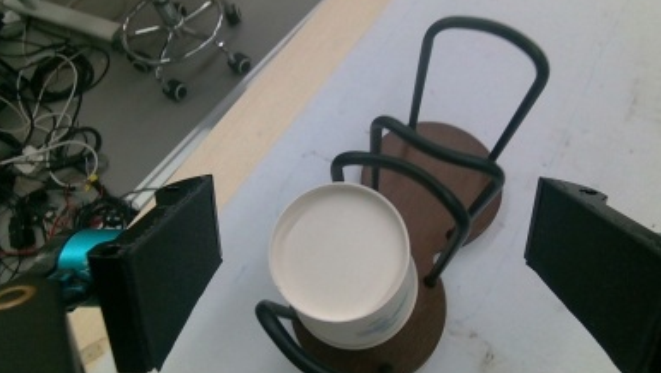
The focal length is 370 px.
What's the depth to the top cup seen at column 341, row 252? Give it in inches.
5.6 in.
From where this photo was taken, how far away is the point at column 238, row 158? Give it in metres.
It's roughly 0.350 m from the lens.
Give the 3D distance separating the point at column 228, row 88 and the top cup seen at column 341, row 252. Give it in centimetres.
I get 113.7 cm.
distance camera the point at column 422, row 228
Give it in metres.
Maybe 0.271 m.
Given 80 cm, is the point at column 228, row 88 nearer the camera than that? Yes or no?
no
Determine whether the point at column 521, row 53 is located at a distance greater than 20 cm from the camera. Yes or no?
yes
